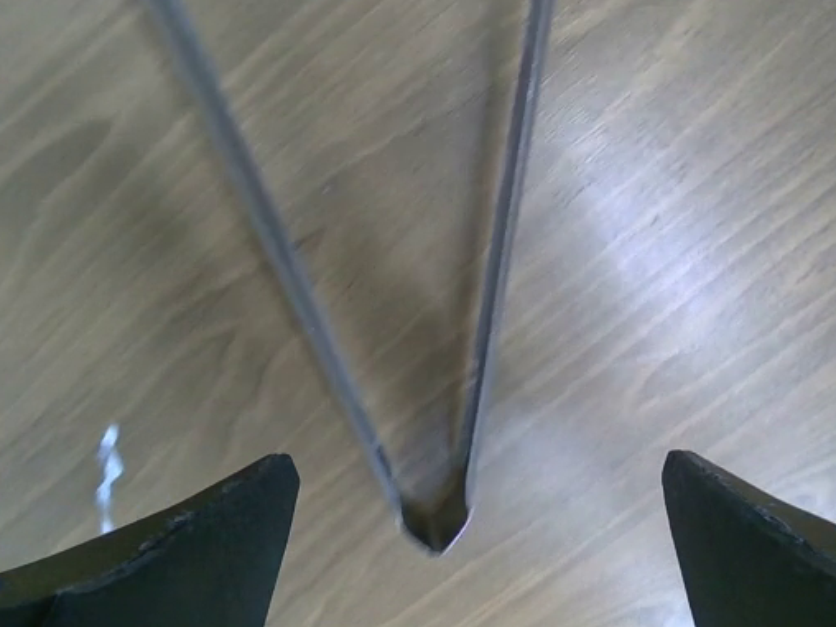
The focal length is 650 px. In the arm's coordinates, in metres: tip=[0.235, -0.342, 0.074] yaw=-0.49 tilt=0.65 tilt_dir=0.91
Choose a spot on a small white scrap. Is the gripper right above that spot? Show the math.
Small white scrap: pixel (107, 456)
Spot straight below the gripper: (455, 402)
Offset right in the image ≈ -0.108 m
Offset up in the image ≈ -0.014 m
Image right, in the arm's axes = (cos(yaw), sin(yaw)) = (cos(-0.49), sin(-0.49)) = (0.882, -0.471)
Image up, in the arm's axes = (-sin(yaw), cos(yaw)) = (0.471, 0.882)
Move = offset right * image right + offset up * image up = -0.108 * (0.882, -0.471) + (-0.014) * (0.471, 0.882) = (-0.102, 0.039) m
New position = tip + move = (0.235, -0.342) + (-0.102, 0.039) = (0.133, -0.303) m
Distance to move = sqrt((-0.102)^2 + 0.039^2) = 0.109 m
Lined up (within 0.02 m)? 0.109 >= 0.02, so no
